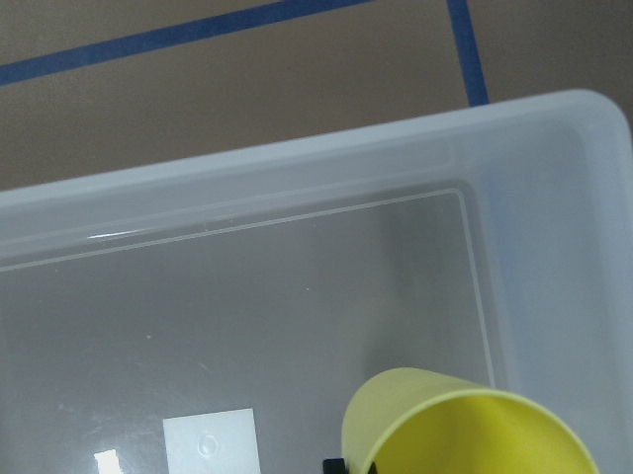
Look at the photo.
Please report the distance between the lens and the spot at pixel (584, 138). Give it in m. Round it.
roughly 0.14 m

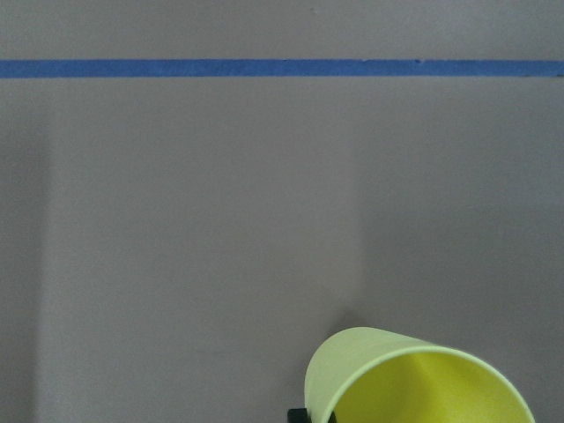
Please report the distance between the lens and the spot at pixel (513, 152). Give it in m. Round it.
roughly 0.24 m

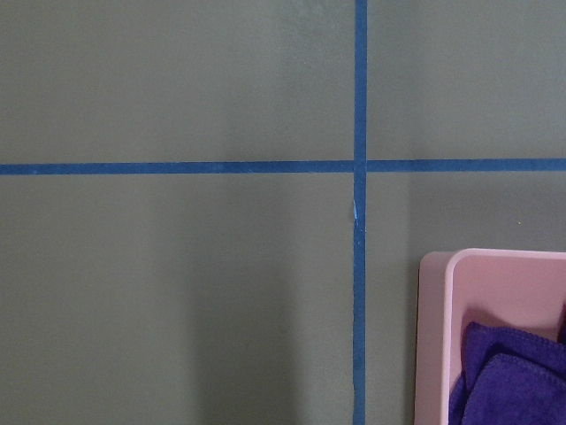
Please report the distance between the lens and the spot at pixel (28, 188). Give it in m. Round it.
roughly 0.37 m

